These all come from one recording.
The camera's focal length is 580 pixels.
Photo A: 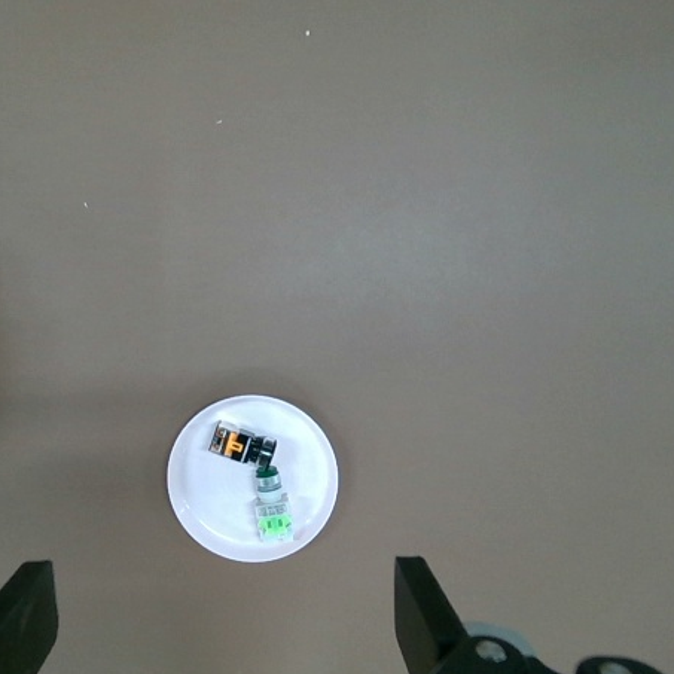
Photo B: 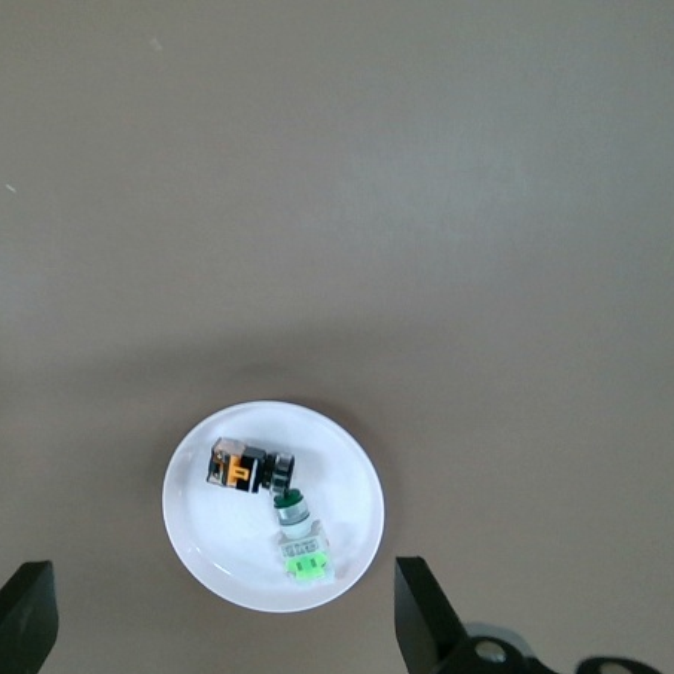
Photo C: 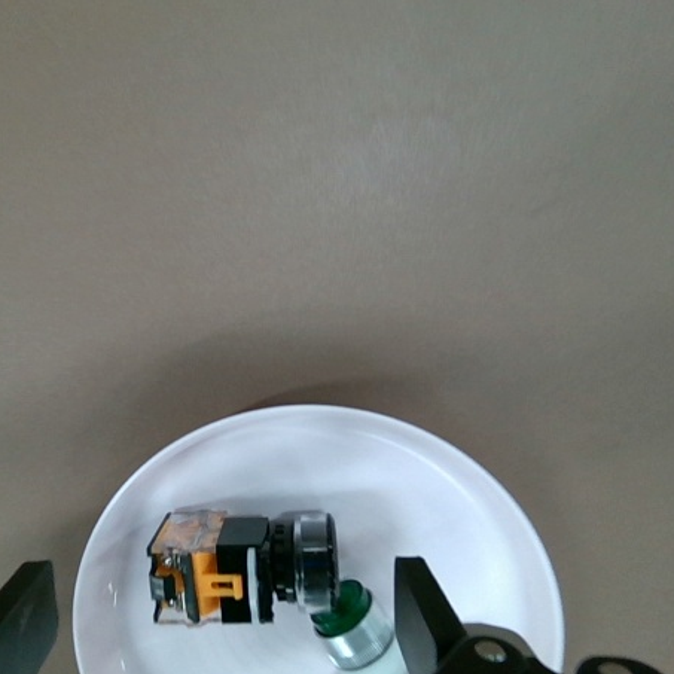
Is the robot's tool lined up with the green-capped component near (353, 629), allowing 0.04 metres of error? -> no
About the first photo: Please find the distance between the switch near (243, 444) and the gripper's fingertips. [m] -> Something like 0.443 metres.
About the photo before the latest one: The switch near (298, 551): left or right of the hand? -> Right, judging by the image.
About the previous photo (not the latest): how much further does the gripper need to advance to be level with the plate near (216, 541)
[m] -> Approx. 0.324 metres.
